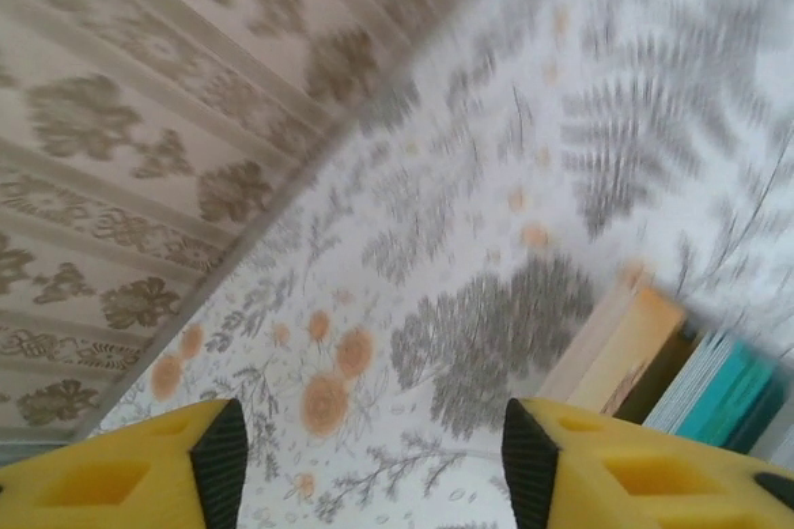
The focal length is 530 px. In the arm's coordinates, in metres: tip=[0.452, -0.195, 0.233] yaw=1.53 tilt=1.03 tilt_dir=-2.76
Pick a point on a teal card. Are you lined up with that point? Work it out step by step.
Teal card: at (725, 399)
Spot straight below the gripper: (625, 456)
Error right in the picture ≈ 0.048 m
Error up in the picture ≈ 0.017 m
Picture right, in the arm's axes = (cos(yaw), sin(yaw)) = (cos(1.53), sin(1.53)) = (0.041, 0.999)
Picture up, in the arm's axes = (-sin(yaw), cos(yaw)) = (-0.999, 0.041)
Move = error right · picture right + error up · picture up = 0.048 · (0.041, 0.999) + 0.017 · (-0.999, 0.041) = (-0.015, 0.049) m
New position = tip + move = (0.452, -0.195) + (-0.015, 0.049) = (0.437, -0.146) m
Distance to move = √((-0.015)² + 0.049²) = 0.051 m
Lined up (within 0.02 m)? 0.051 ≥ 0.02, so no
